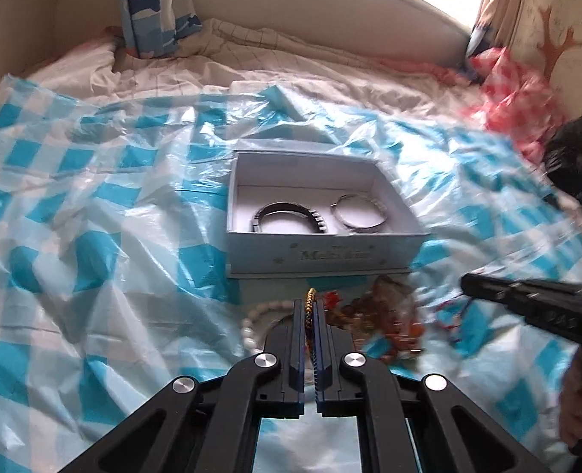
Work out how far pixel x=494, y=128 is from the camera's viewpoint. 67.5 cm
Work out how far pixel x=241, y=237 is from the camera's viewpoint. 19.0 cm
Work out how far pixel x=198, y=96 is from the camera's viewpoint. 44.9 cm
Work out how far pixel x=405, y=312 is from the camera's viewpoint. 21.5 cm
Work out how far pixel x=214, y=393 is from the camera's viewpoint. 6.9 cm
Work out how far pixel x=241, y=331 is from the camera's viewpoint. 17.9 cm
